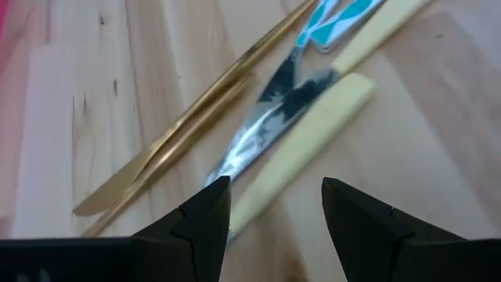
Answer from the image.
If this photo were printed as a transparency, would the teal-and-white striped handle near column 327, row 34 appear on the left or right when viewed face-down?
Left

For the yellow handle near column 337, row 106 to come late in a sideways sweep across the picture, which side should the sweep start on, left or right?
Left

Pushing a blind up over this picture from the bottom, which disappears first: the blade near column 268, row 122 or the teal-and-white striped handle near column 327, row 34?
The blade

